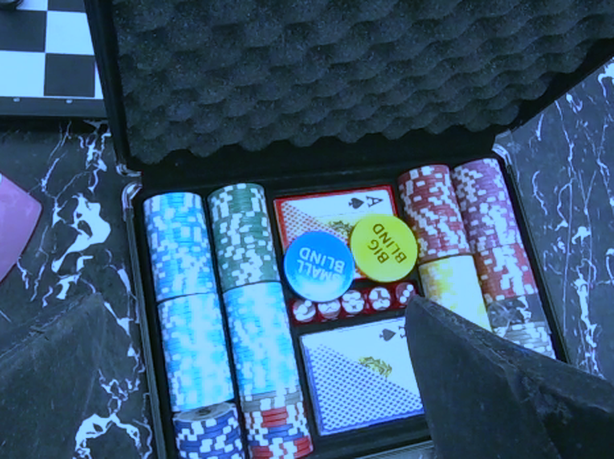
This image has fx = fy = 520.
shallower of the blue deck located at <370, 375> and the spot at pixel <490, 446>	The spot at pixel <490, 446>
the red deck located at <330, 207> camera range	38 cm
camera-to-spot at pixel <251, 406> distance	31 cm
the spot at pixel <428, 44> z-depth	28 cm
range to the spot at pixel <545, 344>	37 cm
